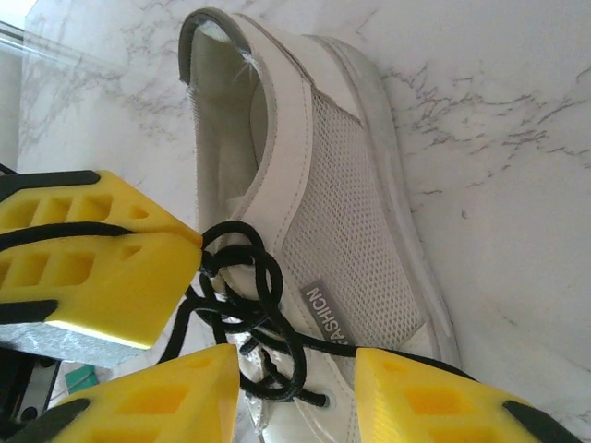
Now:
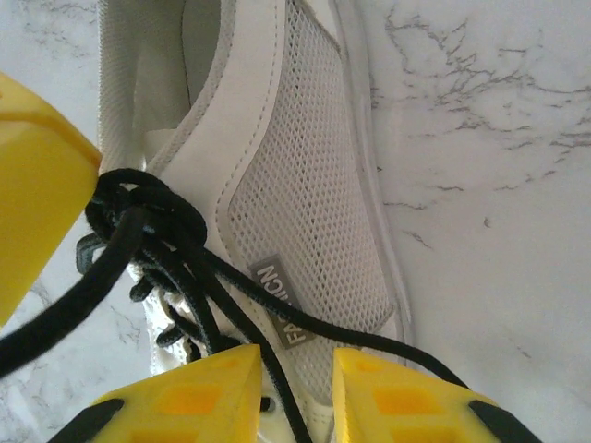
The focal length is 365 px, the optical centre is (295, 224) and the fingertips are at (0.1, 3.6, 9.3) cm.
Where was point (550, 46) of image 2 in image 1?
[490, 71]
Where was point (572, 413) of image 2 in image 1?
[563, 373]
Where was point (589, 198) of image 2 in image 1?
[539, 182]
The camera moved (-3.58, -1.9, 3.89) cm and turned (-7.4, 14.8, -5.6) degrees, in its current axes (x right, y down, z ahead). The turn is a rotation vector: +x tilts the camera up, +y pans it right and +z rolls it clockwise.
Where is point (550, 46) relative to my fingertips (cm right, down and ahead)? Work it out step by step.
Same point in image 1: (490, 71)
Lens distortion: small
With the camera's turn undone = (490, 71) rotated by (7.4, -14.8, 5.6) degrees = (404, 46)
Shift in x = 404 - 550 = -146 px
Pixels from centre = 404 - 295 = 109 px
Depth = (focal length × move right - pixels from centre × move ahead) / shift = (365 × (-3.58) - 109 × 3.89) / (-146) = (-1306.7 - 424.01) / (-146) = -1730.71 / (-146) = 11.9 cm
Right of the camera ≈ 8.5 cm
Down from the camera ≈ -5.8 cm
From the fingertips = (right, down, depth) - fingertips = (8.5, -5.8, 11.9) - (0.1, 3.6, 9.3) = (8.4, -9.4, 2.6) cm
Between the fingers? no
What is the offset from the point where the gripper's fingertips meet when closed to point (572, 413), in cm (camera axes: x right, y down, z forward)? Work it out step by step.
Same point in image 1: (563, 373)
Lens distortion: small
With the camera's turn undone = (563, 373) rotated by (7.4, -14.8, 5.6) degrees = (421, 322)
Shift in x = 421 - 572 = -151 px
Pixels from centre = 421 - 295 = 126 px
Depth = (focal length × move right - pixels from centre × move ahead) / shift = (365 × (-3.58) - 126 × 3.89) / (-151) = (-1306.7 - 490.14) / (-151) = -1796.84 / (-151) = 11.9 cm
Right of the camera = (x - centre x) × depth / focal length = (572 - 295) × 11.9 / 365 = 9.0 cm
Down from the camera = (y - centre y) × depth / focal length = (413 - 224) × 11.9 / 365 = 6.2 cm
From the fingertips = (right, down, depth) - fingertips = (9.0, 6.2, 11.9) - (0.1, 3.6, 9.3) = (8.9, 2.6, 2.6) cm
Between the fingers? no
